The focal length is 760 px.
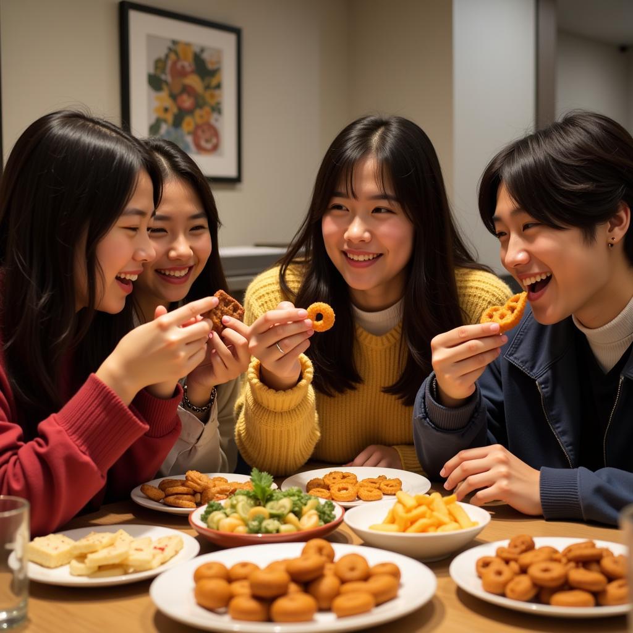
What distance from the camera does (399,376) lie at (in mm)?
2320

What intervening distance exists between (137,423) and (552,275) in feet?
3.25

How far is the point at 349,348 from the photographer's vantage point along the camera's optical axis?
7.65 ft

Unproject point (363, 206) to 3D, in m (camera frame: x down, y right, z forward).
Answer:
(-0.32, 0.14, 2.26)

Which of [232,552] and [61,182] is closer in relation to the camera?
[232,552]

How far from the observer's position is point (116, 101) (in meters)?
3.83

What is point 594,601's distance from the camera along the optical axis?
102 cm

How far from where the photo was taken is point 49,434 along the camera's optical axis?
1.32 m

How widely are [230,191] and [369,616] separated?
3670 mm

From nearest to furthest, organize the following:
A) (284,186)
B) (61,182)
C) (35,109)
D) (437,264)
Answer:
(61,182), (437,264), (35,109), (284,186)

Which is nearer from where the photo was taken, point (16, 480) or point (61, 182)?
point (16, 480)

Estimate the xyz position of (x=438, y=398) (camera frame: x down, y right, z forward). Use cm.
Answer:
(19, 29, 181)

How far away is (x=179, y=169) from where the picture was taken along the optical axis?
7.37ft

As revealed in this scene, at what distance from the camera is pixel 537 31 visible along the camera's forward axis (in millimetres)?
4922

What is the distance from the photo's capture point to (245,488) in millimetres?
1558

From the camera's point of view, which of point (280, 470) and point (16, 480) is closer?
point (16, 480)

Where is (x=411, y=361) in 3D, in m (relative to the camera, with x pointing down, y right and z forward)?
(0.14, 0.28, 2.28)

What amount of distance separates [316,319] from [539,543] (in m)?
1.02

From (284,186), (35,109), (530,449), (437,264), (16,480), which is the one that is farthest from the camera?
(284,186)

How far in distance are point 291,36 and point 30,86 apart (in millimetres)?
1774

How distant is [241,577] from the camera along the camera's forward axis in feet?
3.41

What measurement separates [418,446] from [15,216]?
1041 mm

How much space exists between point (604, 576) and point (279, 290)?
5.03ft
